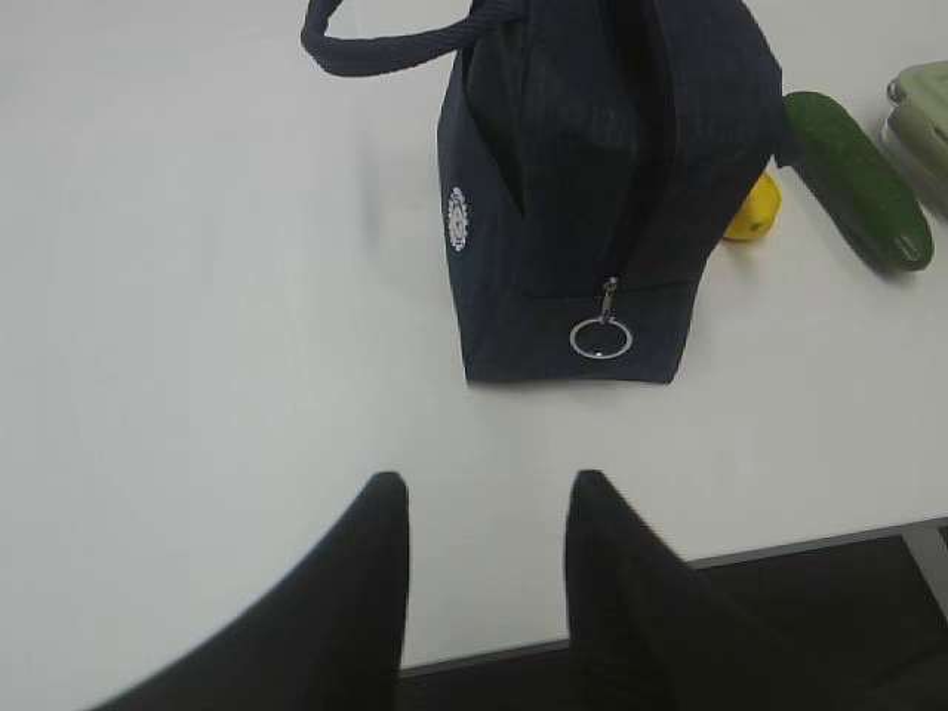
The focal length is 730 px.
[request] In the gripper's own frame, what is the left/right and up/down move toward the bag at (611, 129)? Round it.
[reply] 5 cm to the right and 4 cm up
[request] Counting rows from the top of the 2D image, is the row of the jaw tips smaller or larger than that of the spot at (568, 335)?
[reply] Larger
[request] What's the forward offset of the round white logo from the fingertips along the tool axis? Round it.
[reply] 30 cm
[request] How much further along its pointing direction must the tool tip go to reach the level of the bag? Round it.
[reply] 21 cm
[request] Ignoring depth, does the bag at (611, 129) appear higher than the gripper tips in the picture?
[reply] Yes
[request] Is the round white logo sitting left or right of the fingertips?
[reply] Left
